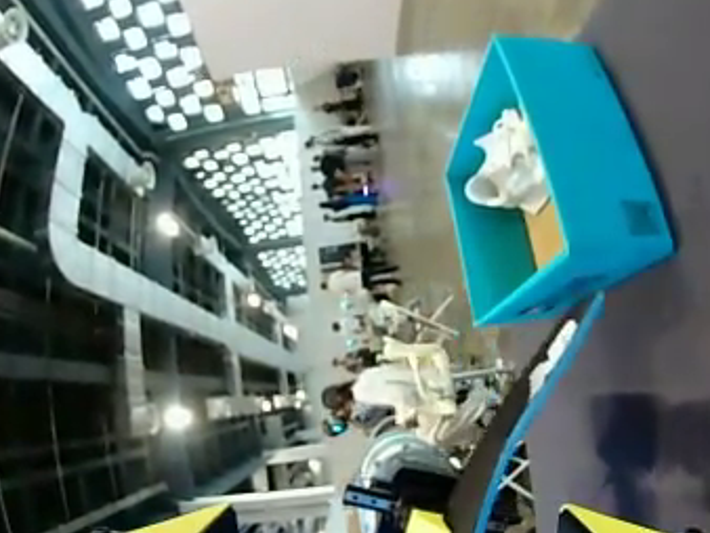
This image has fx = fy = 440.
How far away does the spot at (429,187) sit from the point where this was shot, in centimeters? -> The depth is 487.6 centimeters.
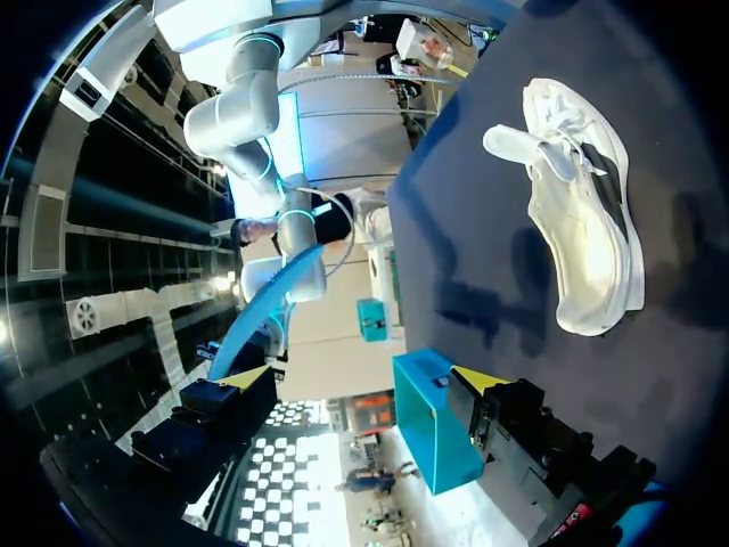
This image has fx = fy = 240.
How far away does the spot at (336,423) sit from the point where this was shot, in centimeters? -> The depth is 385.8 centimeters.
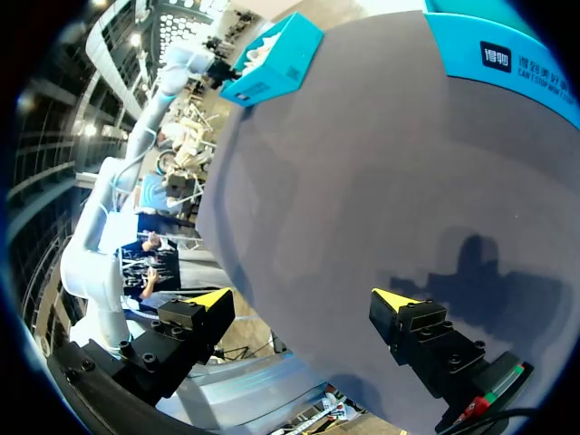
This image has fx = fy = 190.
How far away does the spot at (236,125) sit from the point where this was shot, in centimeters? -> The depth is 74.4 centimeters.
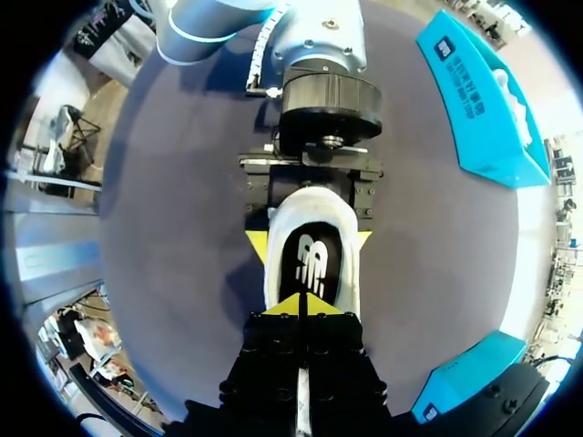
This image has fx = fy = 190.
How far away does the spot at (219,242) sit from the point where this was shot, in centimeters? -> The depth is 21.2 centimeters.
